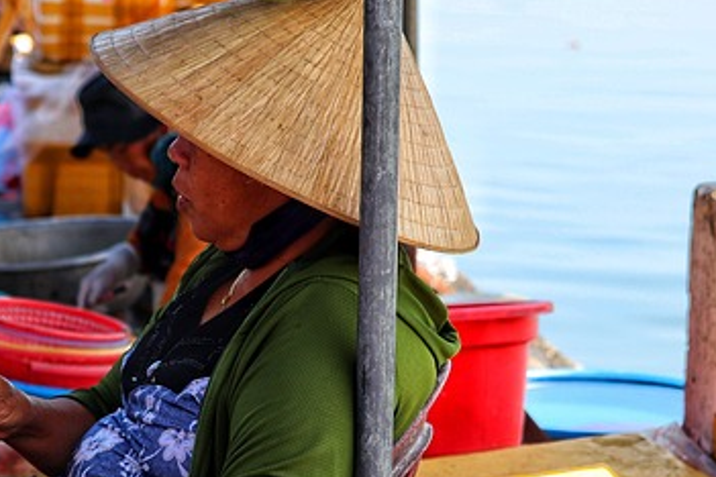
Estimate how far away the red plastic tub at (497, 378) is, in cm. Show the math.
Edge pixels: (501, 299), (476, 452)
Physical span ≈ 34.6 cm
Span in pixels = √((501 − 476)² + (452 − 299)²) = 155 px
Focal length ≈ 1810 px
Depth = focal length × physical span / span in pixels = 1810 × 34.6 / 155 = 404.0 cm
